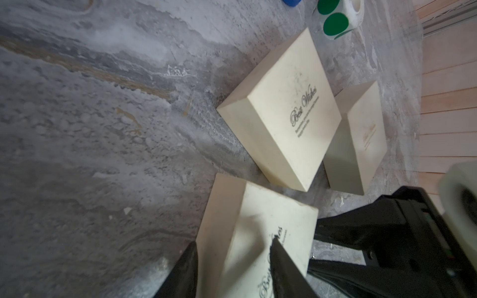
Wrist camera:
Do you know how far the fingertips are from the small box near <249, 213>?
Distance is 0.9 inches.
